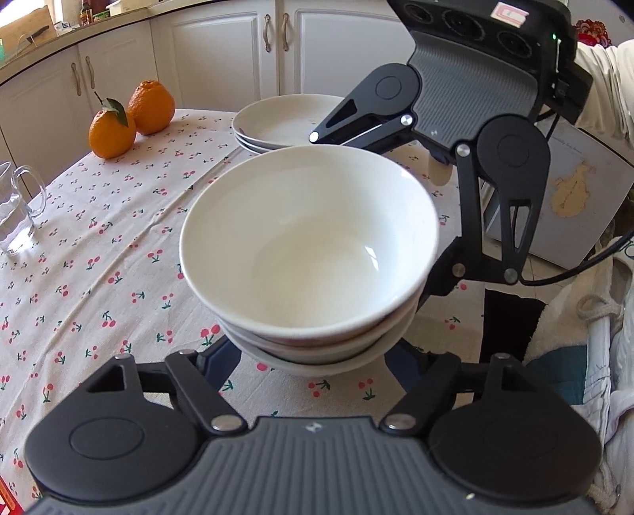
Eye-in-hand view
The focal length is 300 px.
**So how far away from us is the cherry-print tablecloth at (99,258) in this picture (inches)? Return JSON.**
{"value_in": 8.8}

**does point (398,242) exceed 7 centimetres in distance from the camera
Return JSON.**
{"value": true}

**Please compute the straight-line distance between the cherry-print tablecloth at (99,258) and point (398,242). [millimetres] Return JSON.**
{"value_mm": 258}

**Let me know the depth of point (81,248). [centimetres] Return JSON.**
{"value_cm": 23.0}

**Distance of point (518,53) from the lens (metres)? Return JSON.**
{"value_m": 0.087}

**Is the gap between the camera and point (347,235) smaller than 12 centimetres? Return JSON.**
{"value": false}

